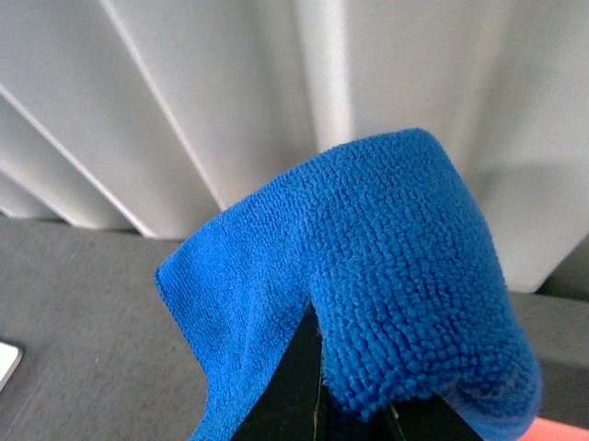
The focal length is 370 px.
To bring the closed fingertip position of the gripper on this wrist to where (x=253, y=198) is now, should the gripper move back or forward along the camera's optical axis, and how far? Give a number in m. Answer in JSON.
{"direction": "forward", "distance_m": 0.031}

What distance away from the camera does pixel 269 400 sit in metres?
0.06

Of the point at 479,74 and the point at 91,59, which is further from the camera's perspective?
the point at 91,59

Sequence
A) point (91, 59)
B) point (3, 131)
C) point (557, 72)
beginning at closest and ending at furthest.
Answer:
point (557, 72), point (91, 59), point (3, 131)

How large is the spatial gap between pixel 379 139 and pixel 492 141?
245mm

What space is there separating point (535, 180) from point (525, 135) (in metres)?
0.04

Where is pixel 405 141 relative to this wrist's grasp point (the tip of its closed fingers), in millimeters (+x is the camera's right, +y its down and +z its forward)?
(23, -46, 2)

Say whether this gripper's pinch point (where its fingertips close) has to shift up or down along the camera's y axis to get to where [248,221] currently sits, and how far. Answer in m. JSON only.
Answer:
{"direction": "up", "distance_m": 0.024}

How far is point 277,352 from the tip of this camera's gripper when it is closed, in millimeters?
22

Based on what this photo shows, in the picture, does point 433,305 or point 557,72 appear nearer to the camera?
point 433,305

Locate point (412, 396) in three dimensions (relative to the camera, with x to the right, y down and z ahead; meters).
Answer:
(0.020, 0.029, 0.061)

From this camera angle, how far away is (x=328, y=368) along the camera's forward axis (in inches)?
2.71

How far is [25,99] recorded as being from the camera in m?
0.33

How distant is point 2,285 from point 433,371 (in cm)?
69.9

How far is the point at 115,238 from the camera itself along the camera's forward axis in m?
0.58

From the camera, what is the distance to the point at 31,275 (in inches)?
22.30

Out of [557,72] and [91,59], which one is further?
[91,59]

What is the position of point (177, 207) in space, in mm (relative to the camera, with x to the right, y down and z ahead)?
(-168, -25, 522)

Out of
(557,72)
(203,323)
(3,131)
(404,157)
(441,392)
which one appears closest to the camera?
(441,392)

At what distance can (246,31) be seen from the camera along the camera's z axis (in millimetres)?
273

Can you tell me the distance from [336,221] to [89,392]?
0.49 meters

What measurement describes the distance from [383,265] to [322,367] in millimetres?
23

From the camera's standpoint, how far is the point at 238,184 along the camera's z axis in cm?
39.7

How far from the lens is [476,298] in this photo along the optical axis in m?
0.07

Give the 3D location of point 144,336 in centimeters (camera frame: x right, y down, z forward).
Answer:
(-19.7, 14.6, 47.5)

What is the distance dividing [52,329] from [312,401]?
572 millimetres

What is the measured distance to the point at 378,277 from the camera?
2.88 inches
